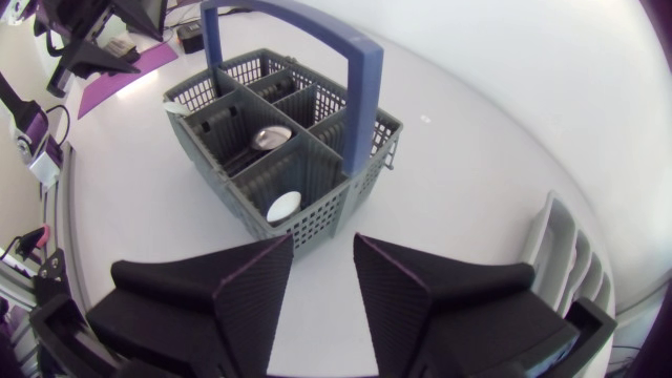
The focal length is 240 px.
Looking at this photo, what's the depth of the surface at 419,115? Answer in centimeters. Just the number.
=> 41.4
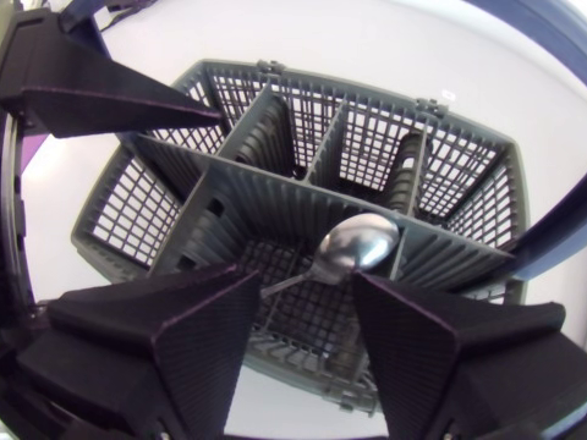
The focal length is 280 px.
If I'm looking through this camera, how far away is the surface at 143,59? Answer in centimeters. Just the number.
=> 39.4
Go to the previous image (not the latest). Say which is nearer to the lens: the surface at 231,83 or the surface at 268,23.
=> surface at 231,83
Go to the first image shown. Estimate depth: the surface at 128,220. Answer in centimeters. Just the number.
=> 23.9
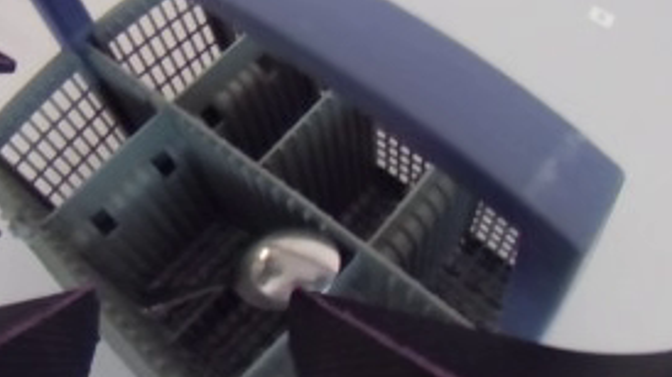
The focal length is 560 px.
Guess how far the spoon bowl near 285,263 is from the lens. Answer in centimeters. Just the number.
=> 18.0
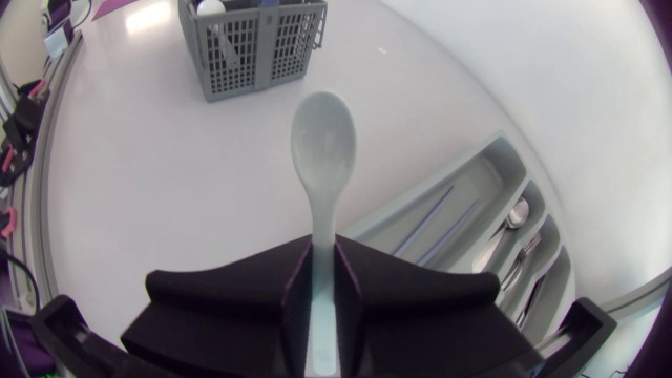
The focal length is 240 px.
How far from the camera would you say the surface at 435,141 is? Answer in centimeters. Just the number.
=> 32.5
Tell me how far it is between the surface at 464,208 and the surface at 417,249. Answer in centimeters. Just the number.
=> 10.2
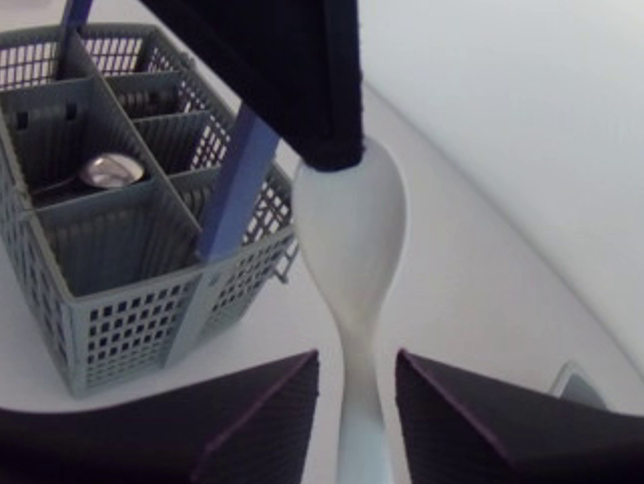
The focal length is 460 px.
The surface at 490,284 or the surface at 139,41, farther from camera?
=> surface at 490,284
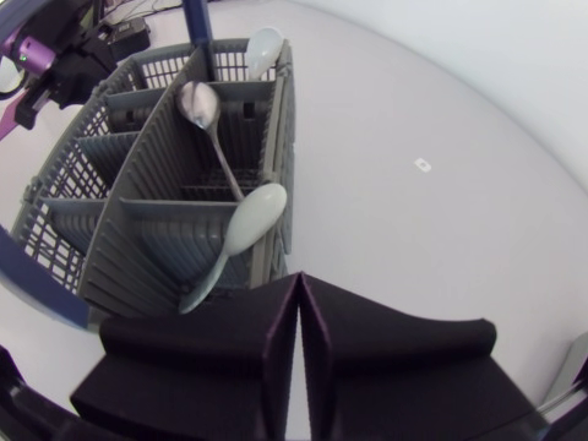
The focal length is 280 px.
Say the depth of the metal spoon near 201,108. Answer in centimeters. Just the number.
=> 15.8
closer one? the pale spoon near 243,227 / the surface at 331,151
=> pale spoon near 243,227
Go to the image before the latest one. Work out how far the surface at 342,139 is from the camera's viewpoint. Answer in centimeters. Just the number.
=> 12.6
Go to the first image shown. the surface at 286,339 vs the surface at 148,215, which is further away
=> surface at 148,215
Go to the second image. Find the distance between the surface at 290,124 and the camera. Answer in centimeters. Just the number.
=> 19.5
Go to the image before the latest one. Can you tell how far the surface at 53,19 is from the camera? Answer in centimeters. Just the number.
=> 46.5
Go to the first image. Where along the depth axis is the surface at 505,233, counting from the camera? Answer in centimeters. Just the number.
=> 27.6
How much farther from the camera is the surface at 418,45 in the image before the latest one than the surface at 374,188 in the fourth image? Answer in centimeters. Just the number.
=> 42.4
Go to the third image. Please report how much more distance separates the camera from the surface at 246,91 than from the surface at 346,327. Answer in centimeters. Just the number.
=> 16.0
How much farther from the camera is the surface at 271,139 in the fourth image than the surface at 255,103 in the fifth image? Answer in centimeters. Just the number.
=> 13.2
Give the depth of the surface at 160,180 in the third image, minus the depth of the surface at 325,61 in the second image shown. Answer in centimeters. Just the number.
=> -10.1
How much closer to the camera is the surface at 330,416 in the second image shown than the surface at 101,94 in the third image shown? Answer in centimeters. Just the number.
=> 7.8
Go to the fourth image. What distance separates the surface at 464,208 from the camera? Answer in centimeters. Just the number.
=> 27.4
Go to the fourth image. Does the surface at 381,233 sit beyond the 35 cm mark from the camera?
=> No.
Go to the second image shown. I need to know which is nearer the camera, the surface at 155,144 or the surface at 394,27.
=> surface at 155,144
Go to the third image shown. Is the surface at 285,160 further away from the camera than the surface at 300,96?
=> No.
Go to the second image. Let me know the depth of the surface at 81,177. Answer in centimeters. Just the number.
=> 29.1
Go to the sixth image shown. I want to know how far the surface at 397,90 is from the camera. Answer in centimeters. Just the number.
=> 36.0
